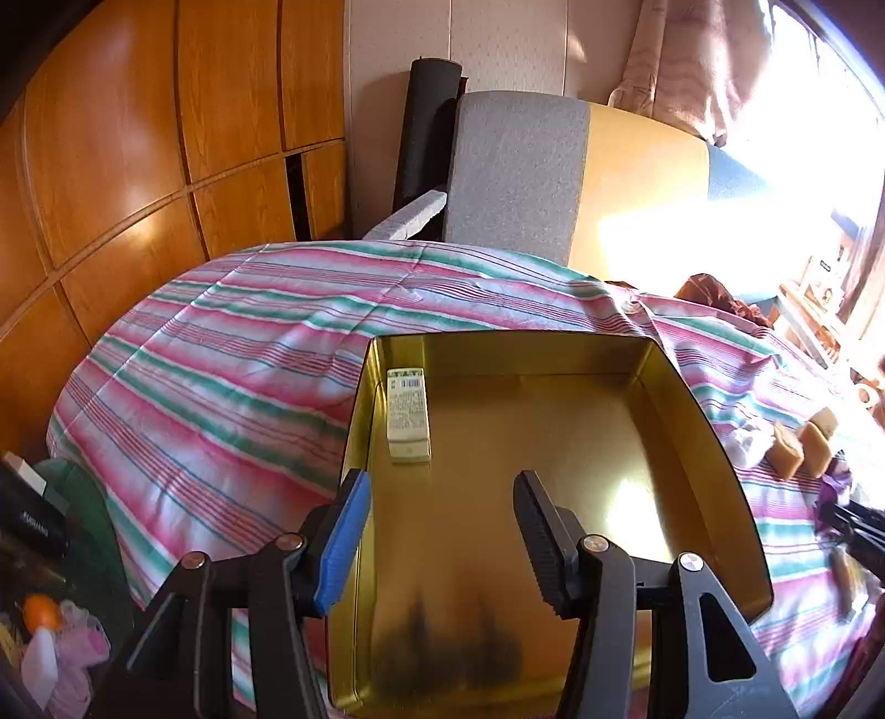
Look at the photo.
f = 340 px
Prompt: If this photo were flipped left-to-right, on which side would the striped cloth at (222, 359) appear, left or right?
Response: Right

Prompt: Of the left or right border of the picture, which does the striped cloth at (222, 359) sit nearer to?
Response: Left

